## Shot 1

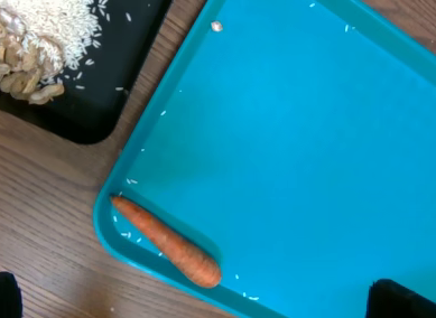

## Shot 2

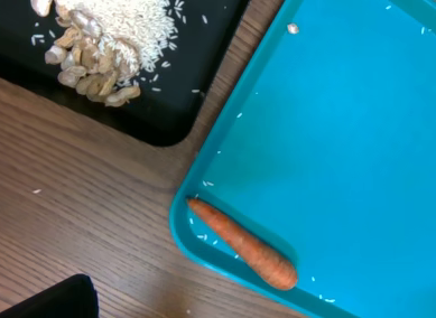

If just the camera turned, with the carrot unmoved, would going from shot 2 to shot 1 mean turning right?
yes
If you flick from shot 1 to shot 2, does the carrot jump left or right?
right
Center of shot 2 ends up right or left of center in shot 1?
left
